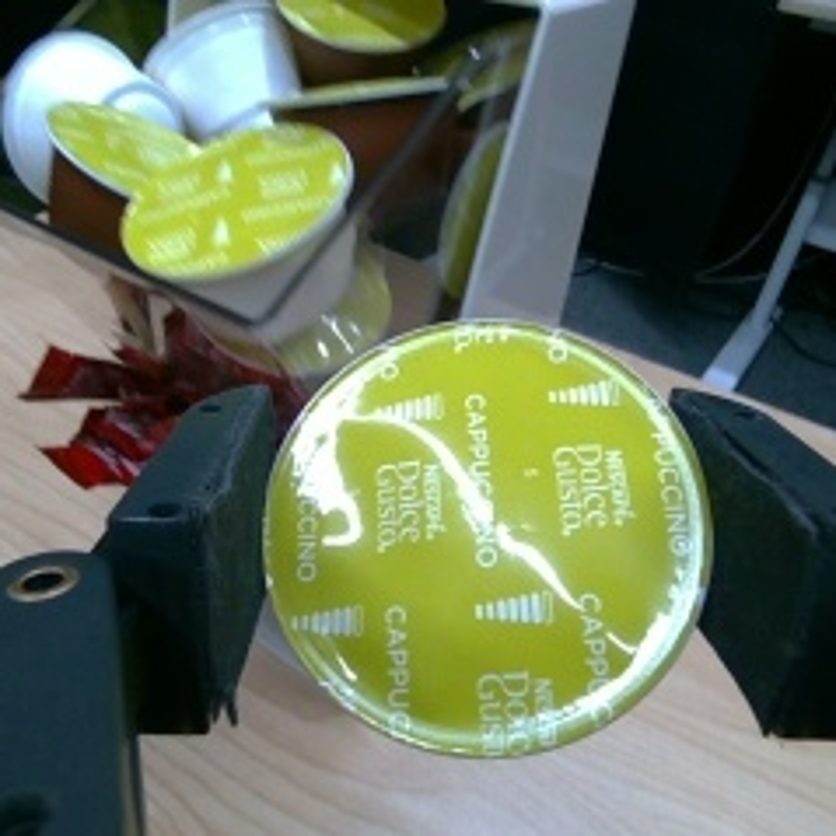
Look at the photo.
- the coffee capsule @ x=487, y=533 width: 5 cm.
- the coffee capsule @ x=487, y=533 distance to camera: 8 cm.
